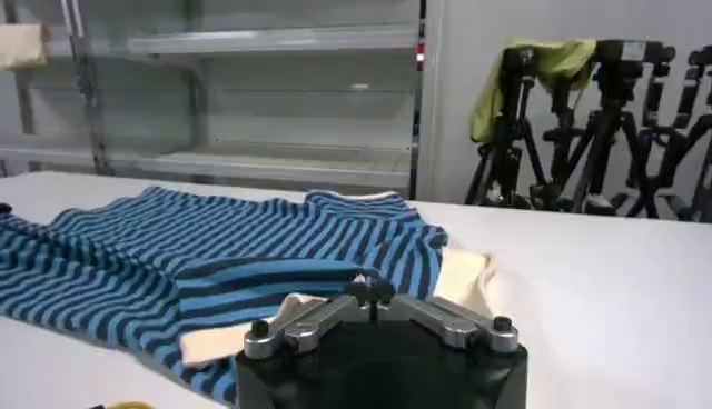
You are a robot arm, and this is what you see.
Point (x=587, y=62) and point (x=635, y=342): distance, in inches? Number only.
37.0
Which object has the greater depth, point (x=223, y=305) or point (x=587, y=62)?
point (x=587, y=62)
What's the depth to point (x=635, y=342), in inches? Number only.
10.0
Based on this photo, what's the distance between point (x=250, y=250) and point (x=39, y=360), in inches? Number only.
7.6
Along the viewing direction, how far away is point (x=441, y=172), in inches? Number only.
57.4
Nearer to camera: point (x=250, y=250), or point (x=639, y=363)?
point (x=639, y=363)
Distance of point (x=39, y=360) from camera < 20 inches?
Yes.
